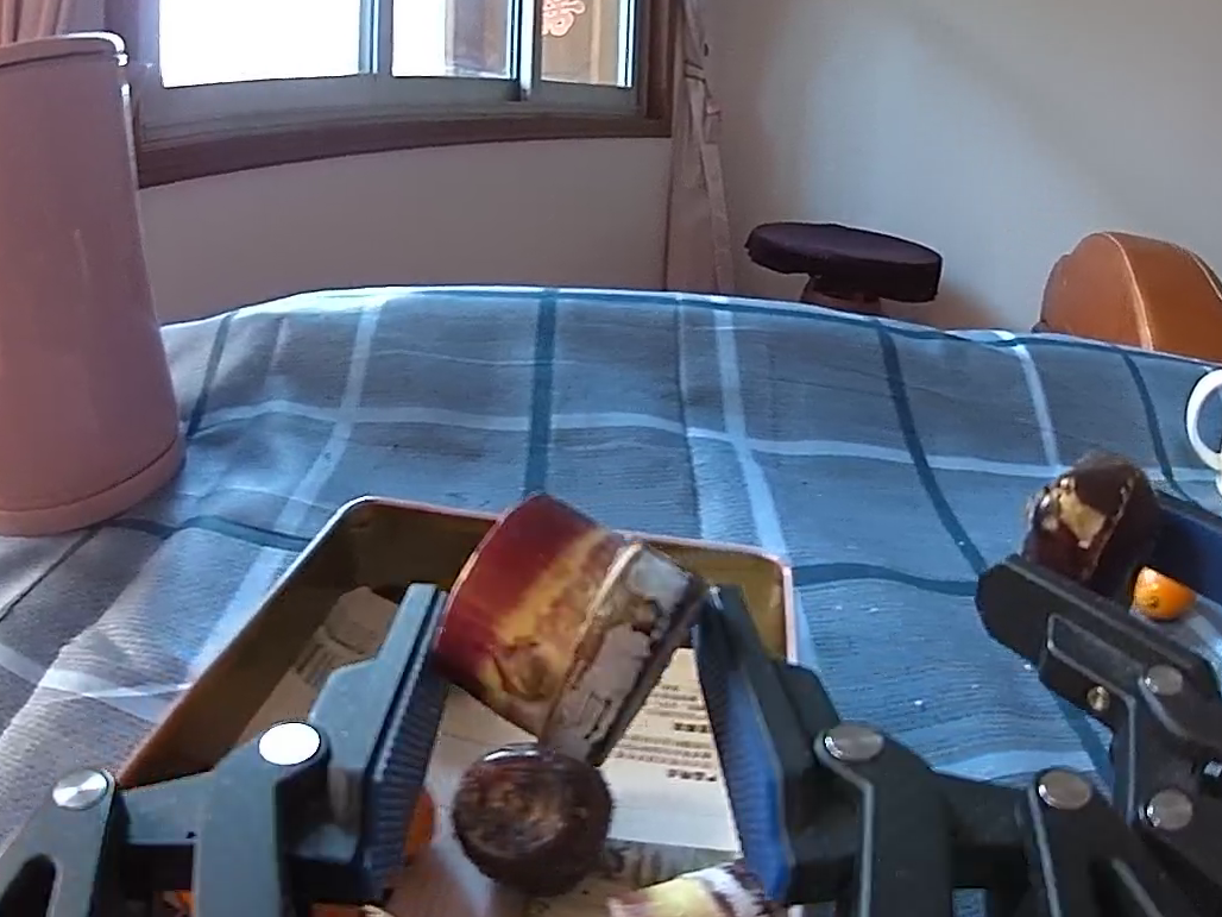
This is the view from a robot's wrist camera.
For the smooth pink kettle @ (0, 286) to get to the tilted brown cut cylinder @ (577, 636), it must be dragged across the image to the right.
Answer: to be horizontally centred in the photo, the shallow metal tray @ (309, 595) moves right.
the smooth pink kettle @ (0, 286) is the destination; in depth from the camera, the tilted brown cut cylinder @ (577, 636) goes farther
toward the tilted brown cut cylinder @ (577, 636), the camera-relative depth direction for the shallow metal tray @ (309, 595): closer
Sliding the smooth pink kettle @ (0, 286) over to the tilted brown cut cylinder @ (577, 636) would move it in the image in this vertical direction: down.
